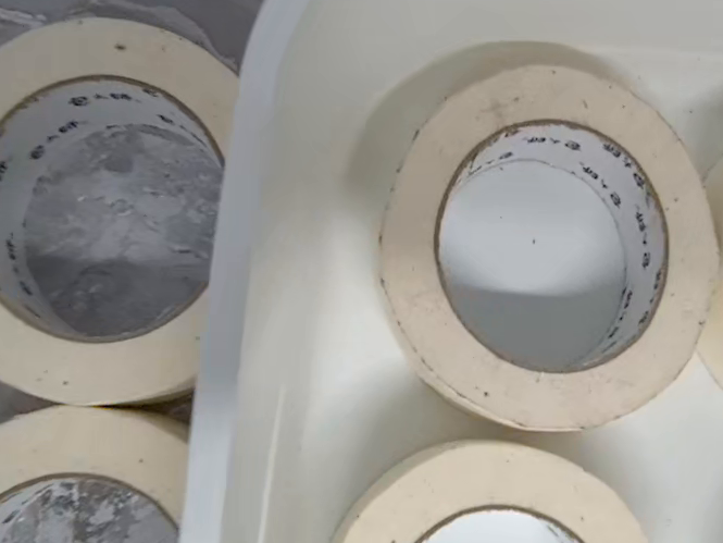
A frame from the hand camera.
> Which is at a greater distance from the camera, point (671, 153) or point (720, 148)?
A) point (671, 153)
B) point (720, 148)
B) point (720, 148)
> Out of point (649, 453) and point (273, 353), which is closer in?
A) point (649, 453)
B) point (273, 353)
B) point (273, 353)
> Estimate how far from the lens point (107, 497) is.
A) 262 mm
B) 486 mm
A) 262 mm
